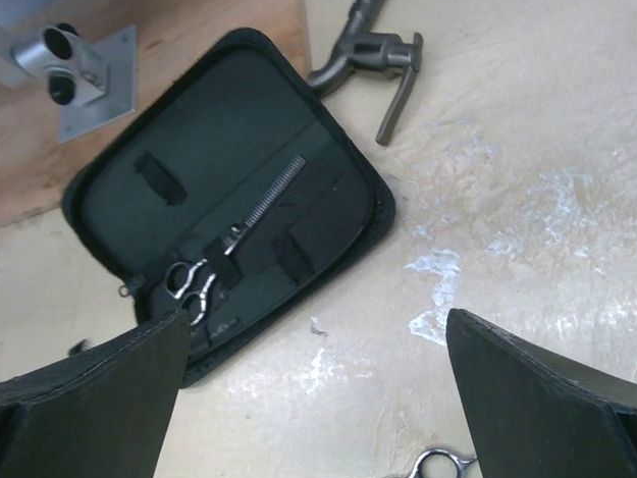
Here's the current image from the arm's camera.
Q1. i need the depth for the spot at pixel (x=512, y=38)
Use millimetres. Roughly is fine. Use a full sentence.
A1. Seen from the camera, the spot at pixel (x=512, y=38) lies at a depth of 286 millimetres.

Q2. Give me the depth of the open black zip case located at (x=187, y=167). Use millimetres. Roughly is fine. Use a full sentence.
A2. The depth of the open black zip case located at (x=187, y=167) is 333 millimetres.

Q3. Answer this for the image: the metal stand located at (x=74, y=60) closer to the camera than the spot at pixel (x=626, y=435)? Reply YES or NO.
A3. NO.

